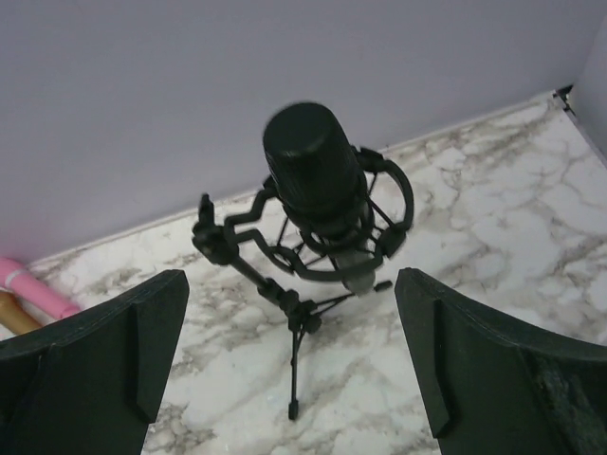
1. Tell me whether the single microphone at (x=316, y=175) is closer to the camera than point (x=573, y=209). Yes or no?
yes
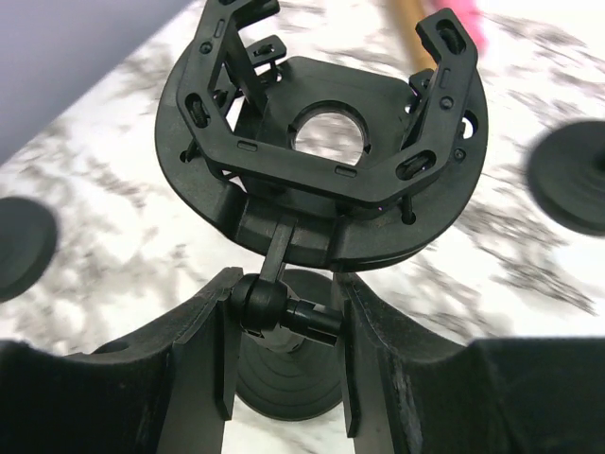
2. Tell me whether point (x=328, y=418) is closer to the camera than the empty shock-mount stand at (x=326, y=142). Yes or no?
yes
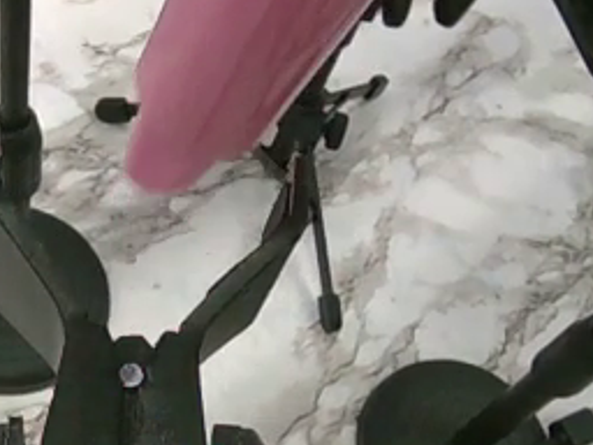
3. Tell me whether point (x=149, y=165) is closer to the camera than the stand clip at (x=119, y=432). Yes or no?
no
